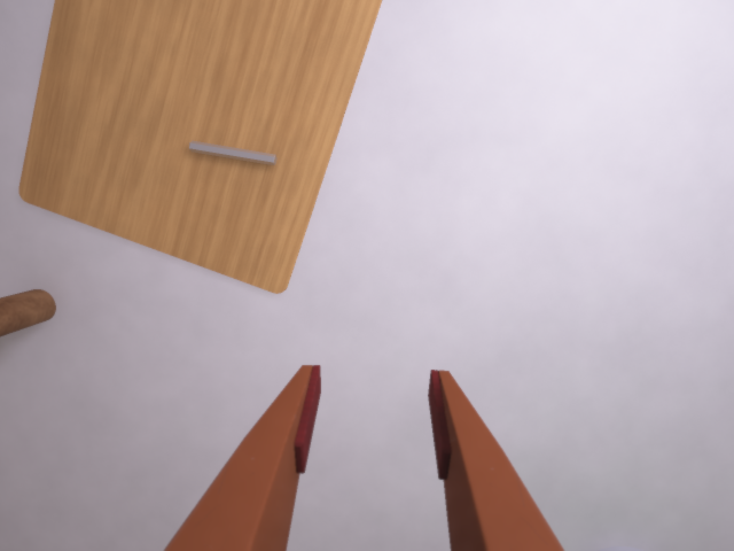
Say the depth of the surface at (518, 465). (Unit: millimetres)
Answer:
349
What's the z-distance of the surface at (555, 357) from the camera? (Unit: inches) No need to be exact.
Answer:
13
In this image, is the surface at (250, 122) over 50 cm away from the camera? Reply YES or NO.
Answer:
NO
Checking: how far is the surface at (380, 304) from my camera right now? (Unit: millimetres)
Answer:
332
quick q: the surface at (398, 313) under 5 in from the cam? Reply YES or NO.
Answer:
NO
